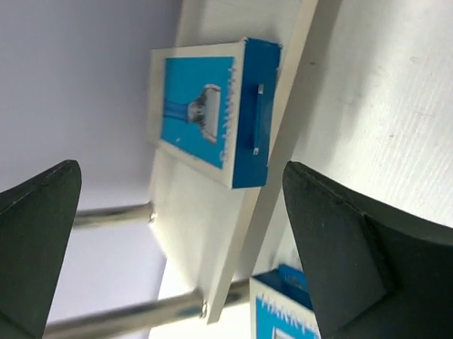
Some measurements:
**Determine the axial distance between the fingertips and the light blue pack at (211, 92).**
about 5.2 inches

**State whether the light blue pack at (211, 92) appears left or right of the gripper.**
right

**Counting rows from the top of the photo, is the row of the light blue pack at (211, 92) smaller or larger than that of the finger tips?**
smaller

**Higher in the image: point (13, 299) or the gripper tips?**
the gripper tips

